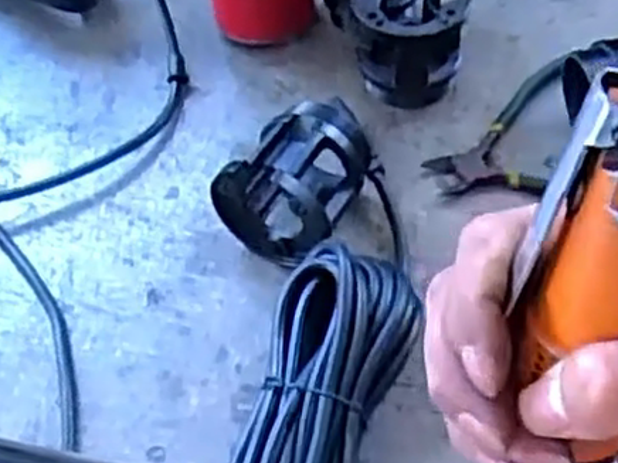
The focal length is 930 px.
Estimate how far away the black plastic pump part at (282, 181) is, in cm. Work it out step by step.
Edges: (233, 236), (357, 117)
Physical size ~ 10.1 cm
Size in pixels = sqrt((357 - 233)**2 + (236 - 117)**2) = 172 px
Distance from the camera = focal length * physical size / size in pixels = 930 * 10.1 / 172 = 54.6 cm
